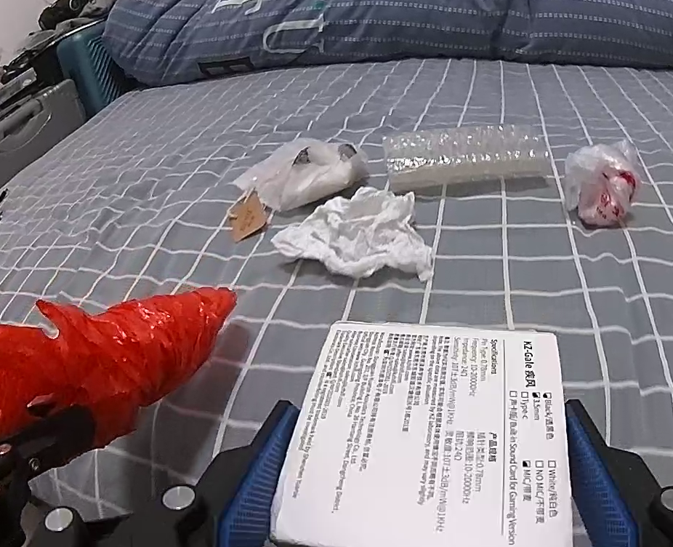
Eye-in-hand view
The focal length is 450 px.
[INFO] pixel (577, 280) depth from viewpoint (inches): 10
[INFO] point-to-point distance pixel (163, 289)–pixel (577, 280) (inches): 12
[INFO] estimated depth of pixel (168, 401) (inches): 10
[INFO] nearer to lens (pixel (222, 230) / pixel (163, 289)): pixel (163, 289)
[INFO] more remote of pixel (387, 441) and pixel (490, 52): pixel (490, 52)
[INFO] depth at pixel (118, 374) (inches): 6
